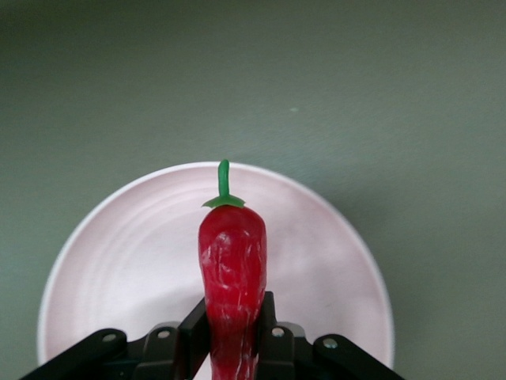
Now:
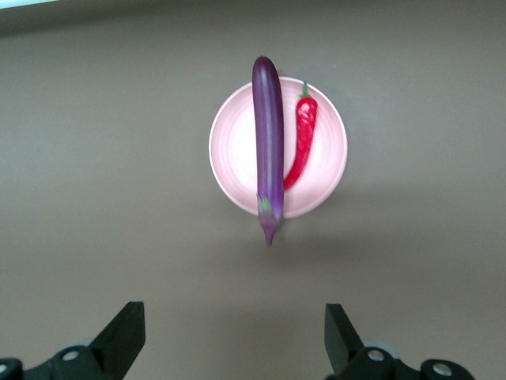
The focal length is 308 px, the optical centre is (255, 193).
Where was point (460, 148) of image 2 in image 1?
out of view
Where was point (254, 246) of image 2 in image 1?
out of view
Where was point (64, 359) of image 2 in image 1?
on the gripper
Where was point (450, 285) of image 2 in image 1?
out of view
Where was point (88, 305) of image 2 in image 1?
out of view
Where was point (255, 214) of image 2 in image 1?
out of view
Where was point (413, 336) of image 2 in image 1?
out of view
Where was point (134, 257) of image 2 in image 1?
out of view
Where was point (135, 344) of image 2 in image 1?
on the gripper
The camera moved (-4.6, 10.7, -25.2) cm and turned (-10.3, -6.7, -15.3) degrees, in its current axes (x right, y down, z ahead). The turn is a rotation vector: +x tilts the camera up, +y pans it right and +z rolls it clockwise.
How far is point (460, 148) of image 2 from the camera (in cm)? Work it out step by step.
In image 1: out of view, so can't triangulate
Estimated depth ≈ 41.7 cm
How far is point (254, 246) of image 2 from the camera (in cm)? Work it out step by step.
In image 1: out of view, so can't triangulate
Estimated depth ≈ 48.5 cm
